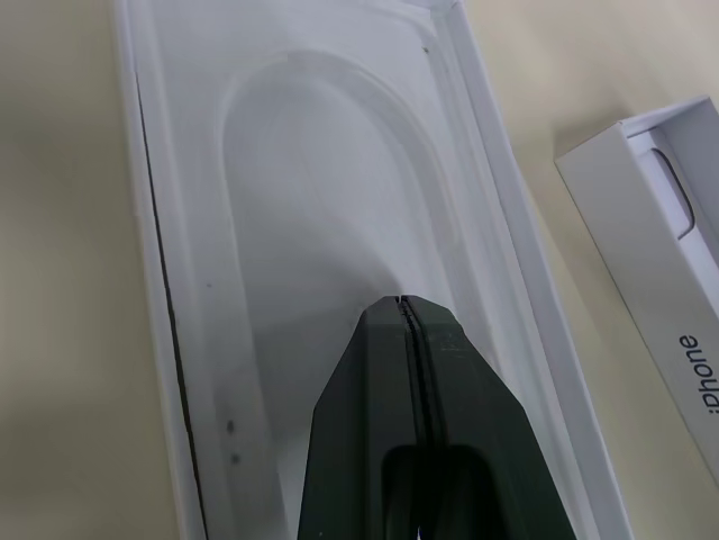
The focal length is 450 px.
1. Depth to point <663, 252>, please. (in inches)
~6.0 in
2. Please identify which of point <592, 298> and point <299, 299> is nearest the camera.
point <299, 299>
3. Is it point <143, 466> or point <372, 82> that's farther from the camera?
point <372, 82>
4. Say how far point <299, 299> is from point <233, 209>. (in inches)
~0.9 in
